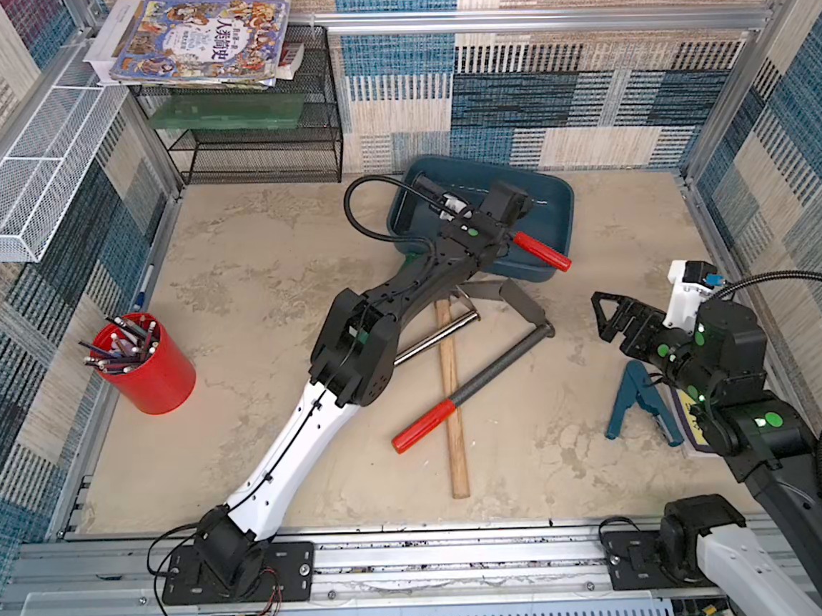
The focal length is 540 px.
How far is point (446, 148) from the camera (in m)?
1.23
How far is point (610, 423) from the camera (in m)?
0.87
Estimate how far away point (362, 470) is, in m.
0.85
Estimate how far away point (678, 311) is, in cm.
67.8
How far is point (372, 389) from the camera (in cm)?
67.1
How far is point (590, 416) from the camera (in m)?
0.89
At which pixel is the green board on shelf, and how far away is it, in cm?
(181, 110), 101.2 cm
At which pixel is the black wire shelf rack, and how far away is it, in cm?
(301, 154), 121.6 cm
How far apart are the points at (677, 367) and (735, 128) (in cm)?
69.5
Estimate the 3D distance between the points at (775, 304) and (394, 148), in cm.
81.3
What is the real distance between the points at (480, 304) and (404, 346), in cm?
17.3
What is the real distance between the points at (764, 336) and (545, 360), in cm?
43.9
